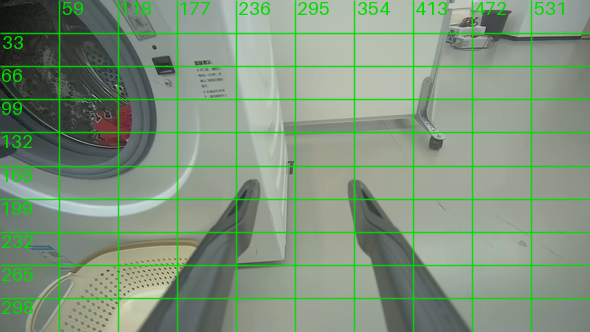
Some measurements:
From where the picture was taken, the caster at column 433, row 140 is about 840 millimetres away.
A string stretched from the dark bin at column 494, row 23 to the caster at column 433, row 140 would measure 2214 millimetres.
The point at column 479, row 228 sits 567 millimetres from the camera.
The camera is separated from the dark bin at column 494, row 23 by 2044 millimetres.
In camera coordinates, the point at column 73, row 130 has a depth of 425 millimetres.
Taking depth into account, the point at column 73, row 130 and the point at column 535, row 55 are 2800 millimetres apart.
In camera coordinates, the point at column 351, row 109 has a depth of 931 millimetres.
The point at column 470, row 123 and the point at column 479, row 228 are 610 millimetres apart.
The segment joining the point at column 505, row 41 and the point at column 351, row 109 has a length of 2459 millimetres.
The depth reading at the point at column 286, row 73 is 839 millimetres.
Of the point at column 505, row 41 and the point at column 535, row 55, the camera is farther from the point at column 505, row 41.
